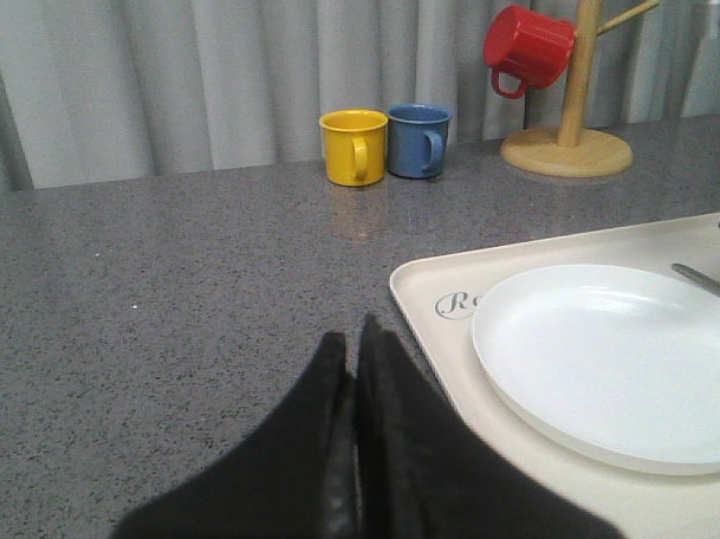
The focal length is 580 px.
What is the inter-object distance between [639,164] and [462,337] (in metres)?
0.410

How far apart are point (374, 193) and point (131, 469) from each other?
1.277 feet

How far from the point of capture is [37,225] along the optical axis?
1.905 ft

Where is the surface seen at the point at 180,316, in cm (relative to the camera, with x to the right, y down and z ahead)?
(-13.4, 3.5, 43.8)

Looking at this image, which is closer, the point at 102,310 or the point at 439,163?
the point at 102,310

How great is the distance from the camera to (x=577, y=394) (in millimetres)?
349

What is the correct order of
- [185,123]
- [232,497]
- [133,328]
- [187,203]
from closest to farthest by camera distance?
[232,497] < [133,328] < [187,203] < [185,123]

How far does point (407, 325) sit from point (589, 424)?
0.452 feet

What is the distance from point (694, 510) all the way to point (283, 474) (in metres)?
0.286

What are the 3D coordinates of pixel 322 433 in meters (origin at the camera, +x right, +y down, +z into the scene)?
(-0.005, 0.022, 0.081)

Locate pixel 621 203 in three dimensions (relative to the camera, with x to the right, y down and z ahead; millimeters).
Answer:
(264, -66, 584)

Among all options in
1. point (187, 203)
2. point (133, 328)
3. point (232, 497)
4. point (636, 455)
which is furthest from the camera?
point (187, 203)

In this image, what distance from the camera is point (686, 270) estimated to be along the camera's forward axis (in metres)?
0.465

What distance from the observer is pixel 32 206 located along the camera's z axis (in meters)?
0.621

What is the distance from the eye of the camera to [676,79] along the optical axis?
80.3 cm

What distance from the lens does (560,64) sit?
0.605 metres

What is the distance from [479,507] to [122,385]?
13.92 inches

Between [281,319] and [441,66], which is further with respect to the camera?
[441,66]

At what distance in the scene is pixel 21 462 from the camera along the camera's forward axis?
32.3cm

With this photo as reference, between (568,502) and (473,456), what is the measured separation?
0.042ft

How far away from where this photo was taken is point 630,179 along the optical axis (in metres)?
0.638

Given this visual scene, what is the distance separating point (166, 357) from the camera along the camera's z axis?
1.299 ft
